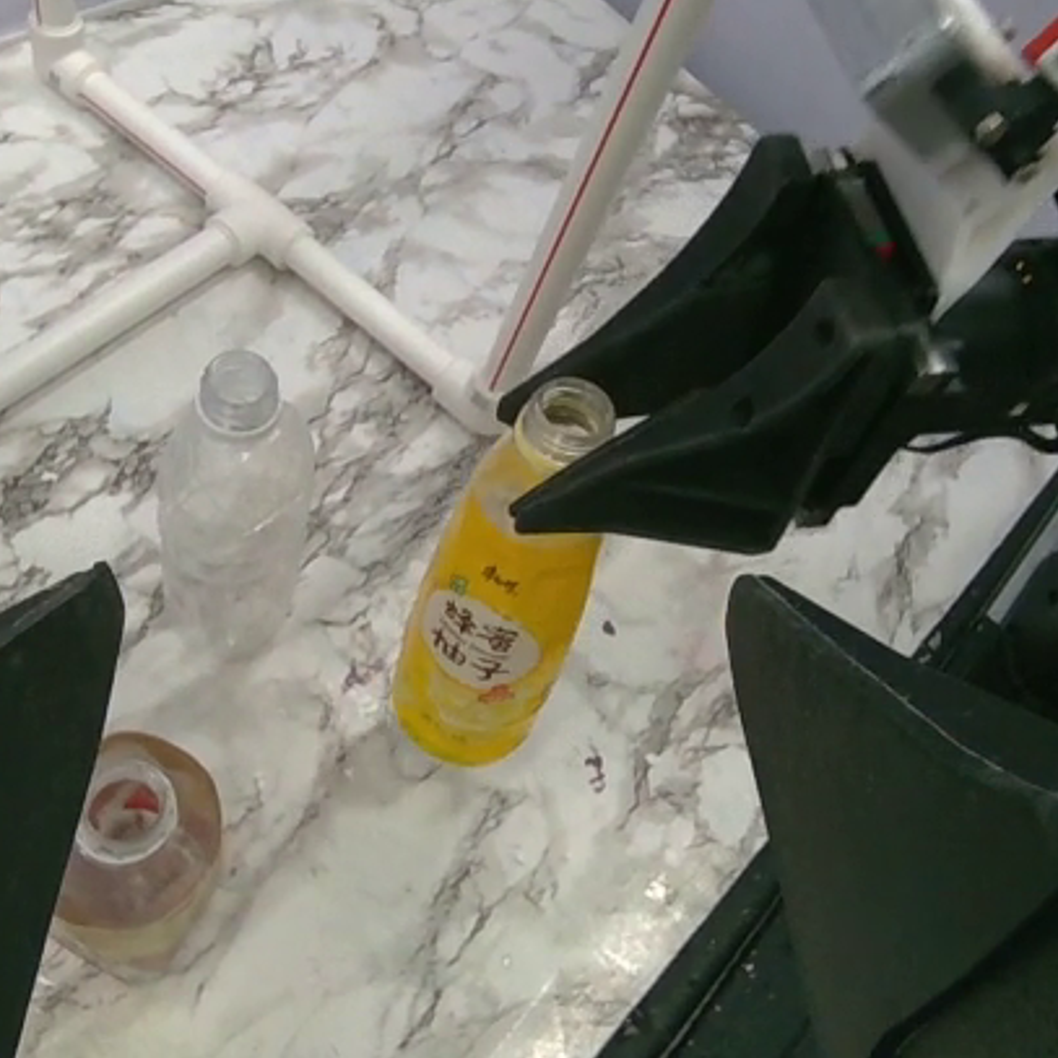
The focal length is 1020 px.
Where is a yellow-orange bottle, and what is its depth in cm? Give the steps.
Position in the image: (500, 614)
Opposite edges: (439, 539), (585, 601)
Apparent span = √((585 - 439)² + (601 - 539)²) = 159 px
Physical span ≈ 5.7 cm
Distance from the camera = focal length × physical span / apparent span = 1020 × 5.7 / 159 = 36.6 cm
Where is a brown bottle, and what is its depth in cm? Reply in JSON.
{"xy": [136, 859], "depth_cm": 31.0}
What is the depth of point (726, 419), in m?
0.273
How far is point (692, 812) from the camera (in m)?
0.545
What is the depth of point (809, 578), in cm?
64.5
